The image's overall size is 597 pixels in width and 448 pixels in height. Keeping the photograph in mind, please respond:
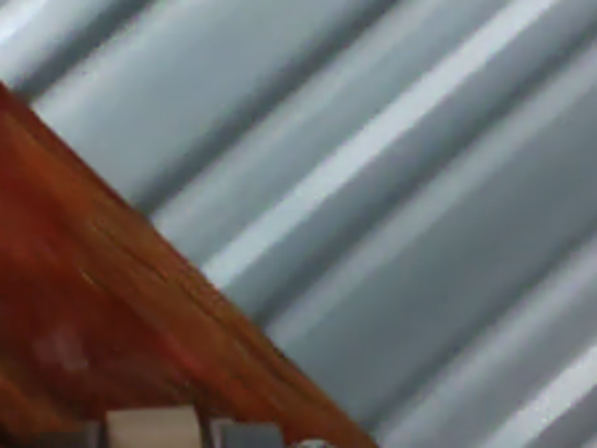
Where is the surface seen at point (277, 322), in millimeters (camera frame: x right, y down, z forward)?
(-5, 23, 290)

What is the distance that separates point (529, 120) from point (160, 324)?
0.102 m

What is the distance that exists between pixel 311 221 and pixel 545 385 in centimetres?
7.1

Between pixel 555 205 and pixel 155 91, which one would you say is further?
pixel 555 205

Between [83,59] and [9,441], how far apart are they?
0.090 m

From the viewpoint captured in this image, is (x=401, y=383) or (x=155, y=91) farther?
(x=401, y=383)

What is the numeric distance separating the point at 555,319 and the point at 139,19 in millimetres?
125

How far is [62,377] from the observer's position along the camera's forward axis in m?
0.280

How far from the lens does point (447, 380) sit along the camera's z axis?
0.988ft

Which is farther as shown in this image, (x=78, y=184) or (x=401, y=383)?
(x=401, y=383)

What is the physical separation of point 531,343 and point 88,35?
0.131 meters

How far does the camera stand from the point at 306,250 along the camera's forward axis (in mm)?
290

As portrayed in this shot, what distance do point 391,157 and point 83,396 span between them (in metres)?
0.093

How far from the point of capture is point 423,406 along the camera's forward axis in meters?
0.301

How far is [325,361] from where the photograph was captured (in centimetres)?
29.4

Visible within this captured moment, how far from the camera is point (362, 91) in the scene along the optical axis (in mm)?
288

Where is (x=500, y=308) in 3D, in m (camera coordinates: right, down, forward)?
(0.049, 0.020, 0.302)

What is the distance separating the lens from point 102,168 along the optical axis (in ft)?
0.908

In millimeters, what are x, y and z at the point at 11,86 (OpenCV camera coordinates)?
(-66, -32, 270)

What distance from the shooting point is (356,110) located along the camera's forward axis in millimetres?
289

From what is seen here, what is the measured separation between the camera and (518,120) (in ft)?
0.975
